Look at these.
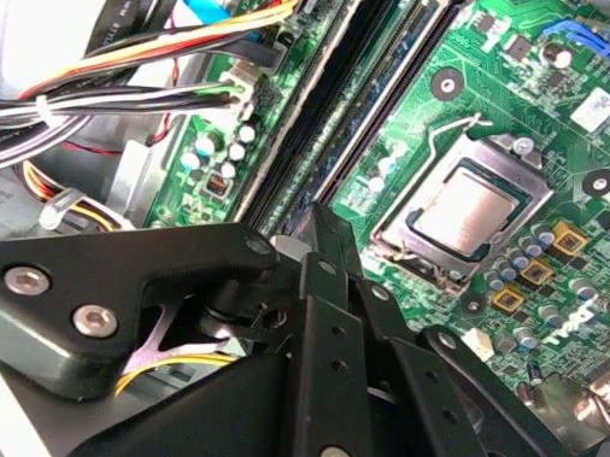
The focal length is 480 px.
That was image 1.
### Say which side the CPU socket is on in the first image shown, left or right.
Right

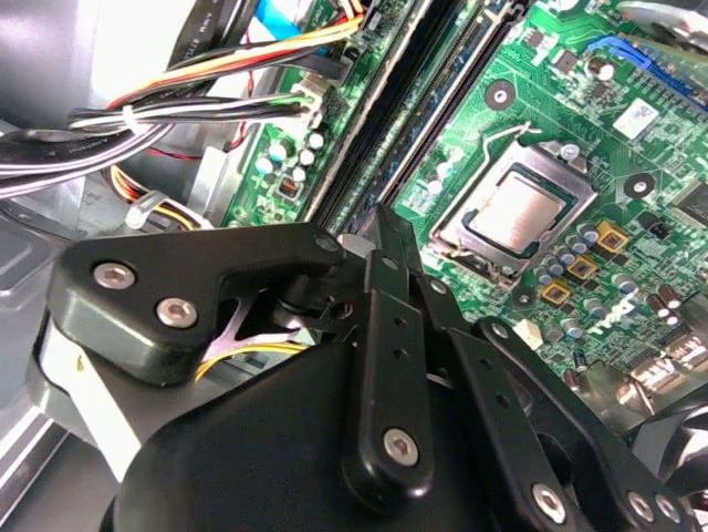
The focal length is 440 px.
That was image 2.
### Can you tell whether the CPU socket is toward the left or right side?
Right

